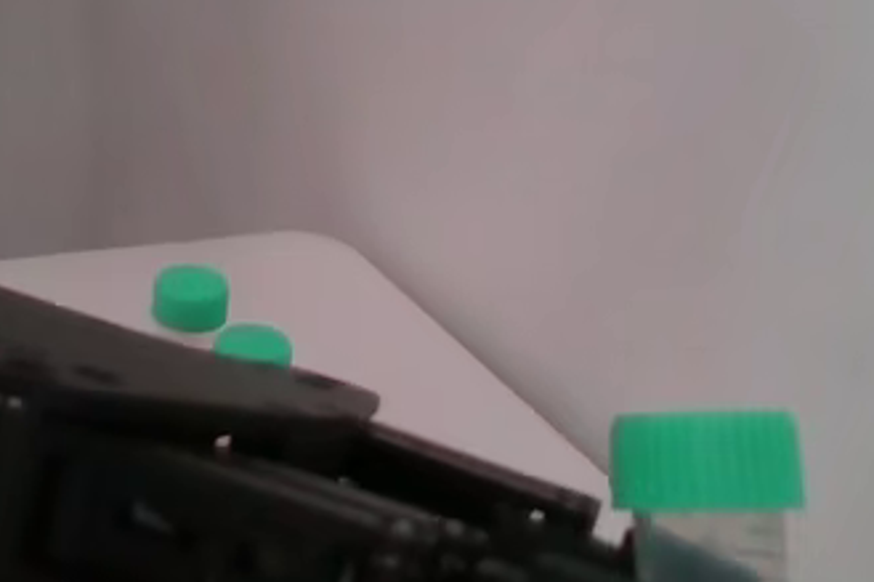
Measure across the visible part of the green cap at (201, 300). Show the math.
Actual span ~ 2.4 cm
Edge pixels: (155, 300), (227, 300)
Span in pixels = 227 - 155 = 72 px
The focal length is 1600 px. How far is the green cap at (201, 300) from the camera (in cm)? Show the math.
Depth = focal length * actual span / span in pixels = 1600 * 2.4 / 72 = 53.3 cm
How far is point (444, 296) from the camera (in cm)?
75.8
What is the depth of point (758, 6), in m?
0.568
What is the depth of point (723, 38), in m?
0.584
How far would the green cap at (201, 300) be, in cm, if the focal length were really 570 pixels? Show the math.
Depth = focal length * actual span / span in pixels = 570 * 2.4 / 72 = 19.0 cm
